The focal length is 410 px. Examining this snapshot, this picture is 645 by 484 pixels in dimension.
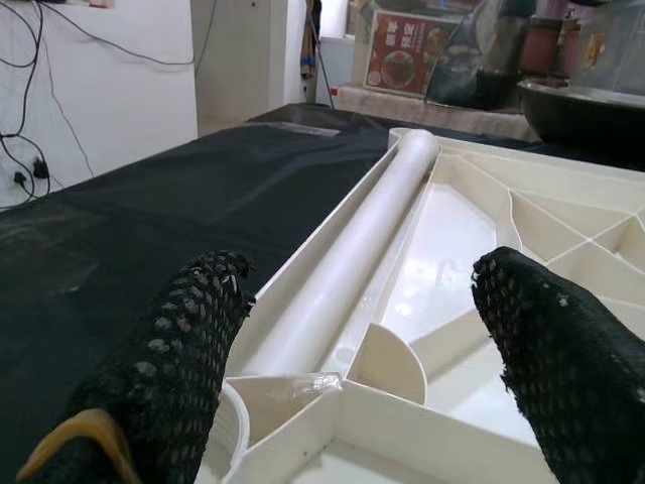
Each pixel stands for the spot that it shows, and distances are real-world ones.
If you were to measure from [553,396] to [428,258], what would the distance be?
0.208 meters

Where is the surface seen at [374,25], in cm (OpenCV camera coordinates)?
(12.6, -52.8, 102.7)

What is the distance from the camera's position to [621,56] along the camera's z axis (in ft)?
2.096

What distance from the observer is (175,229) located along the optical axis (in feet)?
1.057

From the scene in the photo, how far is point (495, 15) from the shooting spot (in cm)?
94.1

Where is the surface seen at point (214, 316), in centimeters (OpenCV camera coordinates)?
(-2.1, 1.5, 8.0)

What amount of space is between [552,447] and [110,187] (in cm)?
39.9

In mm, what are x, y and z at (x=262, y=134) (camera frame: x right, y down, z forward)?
(-87, -146, 586)

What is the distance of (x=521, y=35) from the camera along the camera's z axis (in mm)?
953

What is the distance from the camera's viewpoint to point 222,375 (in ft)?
0.262

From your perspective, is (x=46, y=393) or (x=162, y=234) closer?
(x=46, y=393)

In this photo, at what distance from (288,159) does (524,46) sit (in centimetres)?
77.8

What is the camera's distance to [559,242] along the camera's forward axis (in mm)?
268

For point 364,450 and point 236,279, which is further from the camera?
point 364,450

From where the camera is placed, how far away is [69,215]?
1.069ft

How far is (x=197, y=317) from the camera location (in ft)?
0.245

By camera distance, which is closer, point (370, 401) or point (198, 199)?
point (370, 401)

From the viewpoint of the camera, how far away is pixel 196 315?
0.245ft

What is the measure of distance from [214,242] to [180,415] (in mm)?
255

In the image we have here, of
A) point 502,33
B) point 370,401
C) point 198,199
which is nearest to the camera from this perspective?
point 370,401

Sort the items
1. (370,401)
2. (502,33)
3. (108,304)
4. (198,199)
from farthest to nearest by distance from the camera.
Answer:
(502,33)
(198,199)
(108,304)
(370,401)

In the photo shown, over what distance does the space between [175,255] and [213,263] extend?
0.697ft
